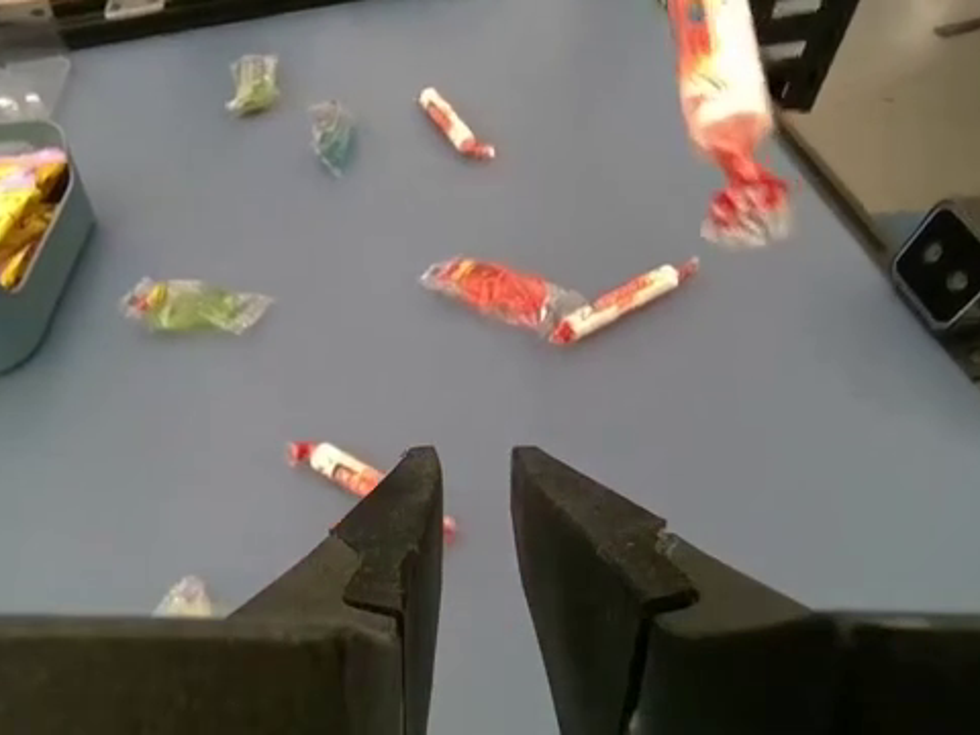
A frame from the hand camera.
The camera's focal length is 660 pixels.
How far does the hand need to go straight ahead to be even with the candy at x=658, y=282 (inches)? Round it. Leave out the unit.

9

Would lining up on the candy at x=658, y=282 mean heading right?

yes

